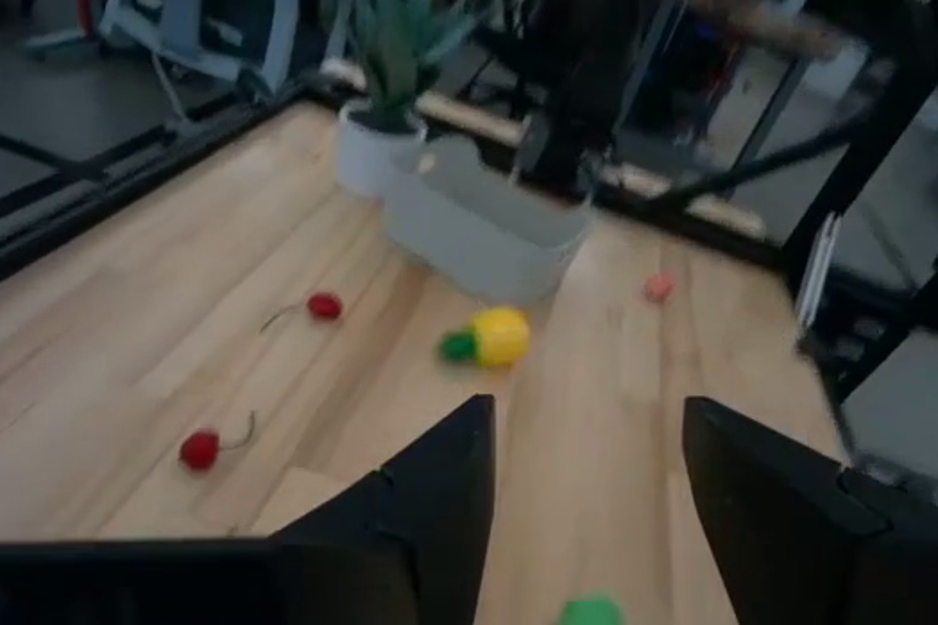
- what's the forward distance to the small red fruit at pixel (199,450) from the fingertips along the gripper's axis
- 21.1 cm
